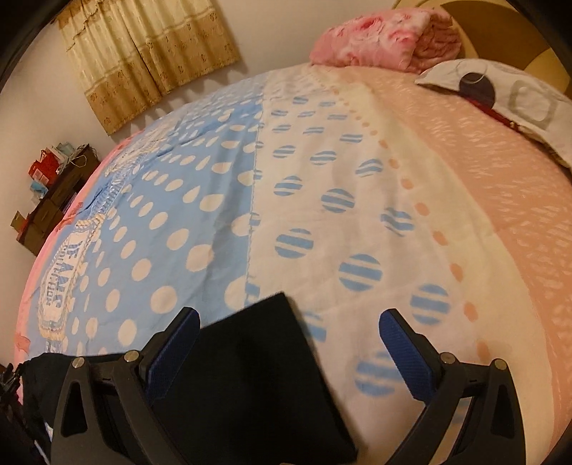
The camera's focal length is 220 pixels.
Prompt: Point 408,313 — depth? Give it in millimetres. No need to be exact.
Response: 120 millimetres.

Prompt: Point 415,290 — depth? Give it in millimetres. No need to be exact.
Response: 127 millimetres.

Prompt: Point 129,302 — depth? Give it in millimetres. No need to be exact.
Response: 186 millimetres.

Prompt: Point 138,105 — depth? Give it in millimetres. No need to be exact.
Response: 1322 millimetres.

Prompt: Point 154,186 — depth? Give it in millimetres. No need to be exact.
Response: 322 millimetres.

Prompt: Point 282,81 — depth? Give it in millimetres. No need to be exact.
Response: 554 millimetres.

